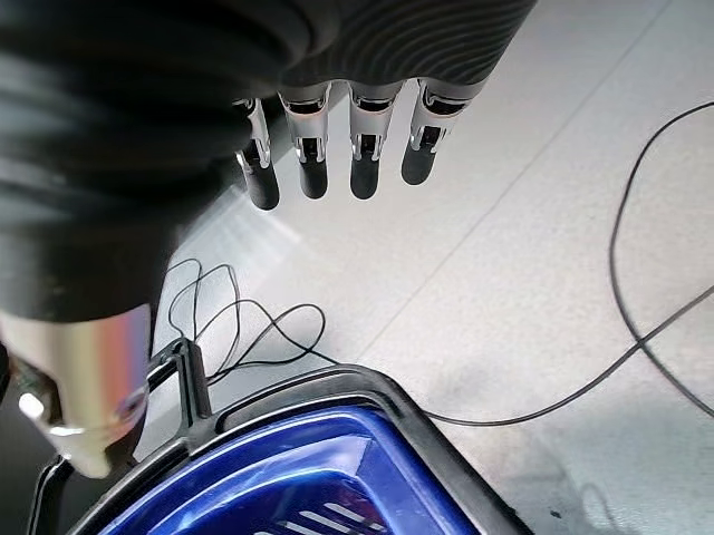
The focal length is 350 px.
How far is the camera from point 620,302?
466mm

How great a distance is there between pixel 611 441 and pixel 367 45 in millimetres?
488

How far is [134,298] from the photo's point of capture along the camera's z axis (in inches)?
2.62

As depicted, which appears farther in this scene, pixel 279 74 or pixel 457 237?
pixel 457 237

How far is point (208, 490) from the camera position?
0.20m

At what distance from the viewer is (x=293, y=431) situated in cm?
18.0

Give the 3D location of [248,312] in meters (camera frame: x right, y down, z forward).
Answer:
(-0.223, 0.073, 0.860)

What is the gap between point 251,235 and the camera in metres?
1.09

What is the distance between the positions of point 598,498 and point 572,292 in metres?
0.27

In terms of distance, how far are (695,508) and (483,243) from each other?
0.42 meters

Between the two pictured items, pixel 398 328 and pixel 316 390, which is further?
pixel 398 328

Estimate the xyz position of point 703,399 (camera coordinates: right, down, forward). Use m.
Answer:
(0.391, 0.125, 0.367)

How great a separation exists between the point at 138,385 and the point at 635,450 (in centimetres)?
48.9

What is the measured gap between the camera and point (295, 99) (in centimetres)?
12.5

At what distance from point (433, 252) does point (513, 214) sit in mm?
149

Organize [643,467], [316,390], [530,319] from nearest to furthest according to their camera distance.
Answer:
[316,390], [643,467], [530,319]

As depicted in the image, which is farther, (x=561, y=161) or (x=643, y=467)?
(x=561, y=161)

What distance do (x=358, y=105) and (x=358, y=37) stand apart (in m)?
0.07

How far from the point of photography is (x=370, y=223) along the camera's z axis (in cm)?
79.7

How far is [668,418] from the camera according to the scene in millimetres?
373

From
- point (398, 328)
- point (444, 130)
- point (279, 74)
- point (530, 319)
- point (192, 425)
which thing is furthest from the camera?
point (398, 328)

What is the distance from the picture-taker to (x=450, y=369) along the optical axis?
0.53m

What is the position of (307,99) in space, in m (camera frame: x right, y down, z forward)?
(-0.011, -0.064, 0.123)
